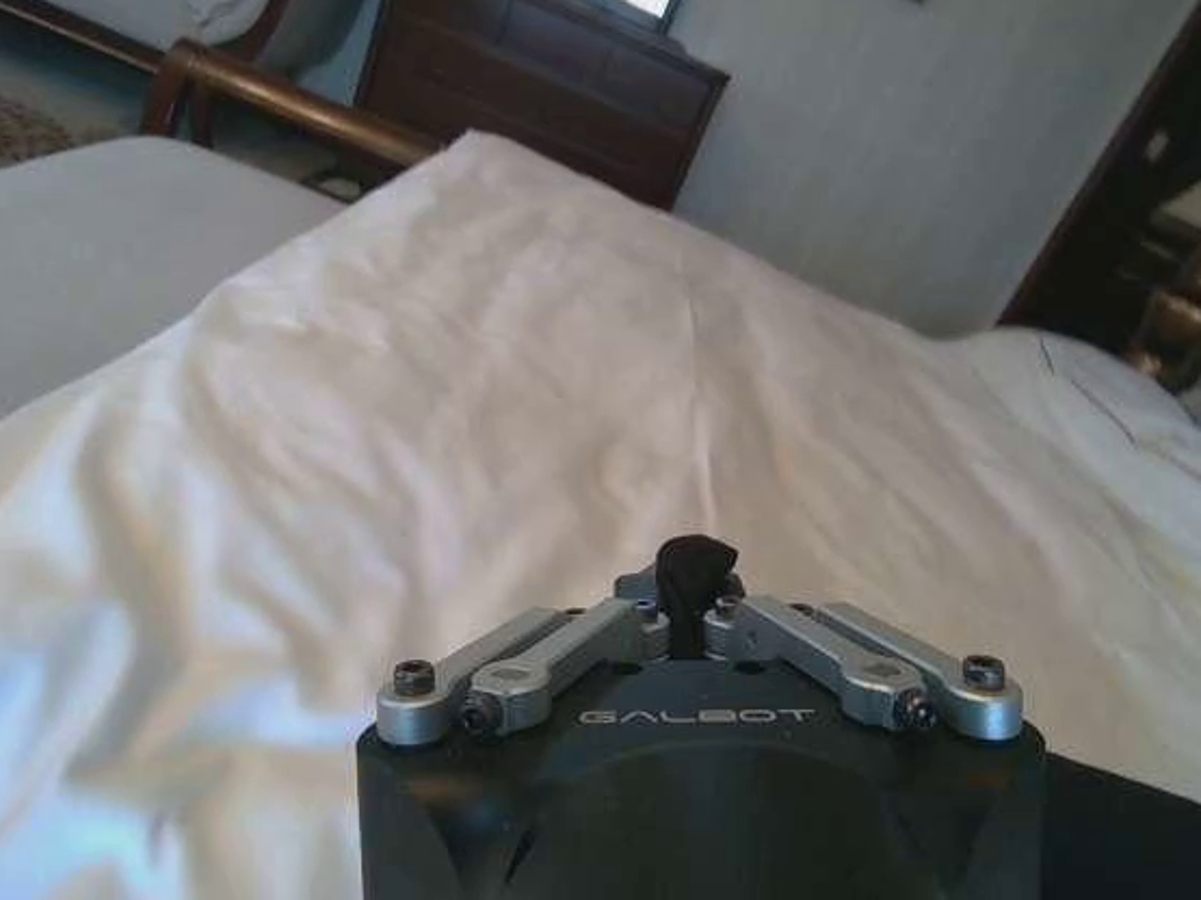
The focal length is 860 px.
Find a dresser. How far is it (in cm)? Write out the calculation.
Location: (479, 46)
Endpoints: (377, 22), (705, 124)
Span in the image = √((705 - 377)² + (124 - 22)²) = 343 px
Physical span ≈ 113.2 cm
Depth = focal length × physical span / span in the image = 860 × 113.2 / 343 = 283.8 cm
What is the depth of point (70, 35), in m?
2.518
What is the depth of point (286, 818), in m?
0.307
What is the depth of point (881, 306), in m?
3.653
